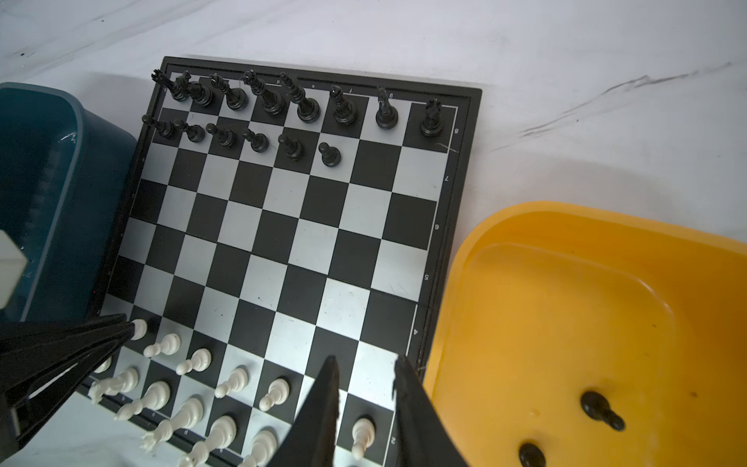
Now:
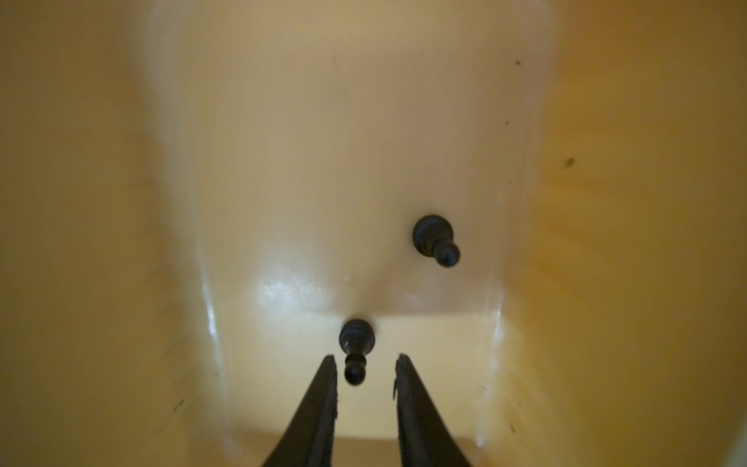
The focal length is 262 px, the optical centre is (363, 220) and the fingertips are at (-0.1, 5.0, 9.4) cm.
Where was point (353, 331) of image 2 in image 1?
[530, 450]
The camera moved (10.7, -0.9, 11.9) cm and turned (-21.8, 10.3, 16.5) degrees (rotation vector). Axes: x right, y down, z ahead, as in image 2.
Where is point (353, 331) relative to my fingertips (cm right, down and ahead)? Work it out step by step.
Same point in image 1: (530, 450)
Lens distortion: small
Corrected for the turn = (530, 450) rotated by (21.8, -10.3, -16.5) degrees = (479, 268)
Parallax in x = 479 − 353 = 126 px
Pixels from centre = 479 − 363 = 116 px
Depth = (focal length × move right − pixels from centre × move ahead) ÷ parallax = (262 × 10.7 − 116 × 11.9) ÷ 126 = (2803.4 − 1380.4) ÷ 126 = 1423 ÷ 126 = 11.3 cm
Right of the camera ≈ -0.4 cm
Down from the camera ≈ 4.5 cm
From the fingertips = (right, down, depth) − fingertips = (-0.4, 4.5, 11.3) − (-0.1, 5.0, 9.4) = (-0.3, -0.5, 1.9) cm
Is that point where the fingertips would close? no
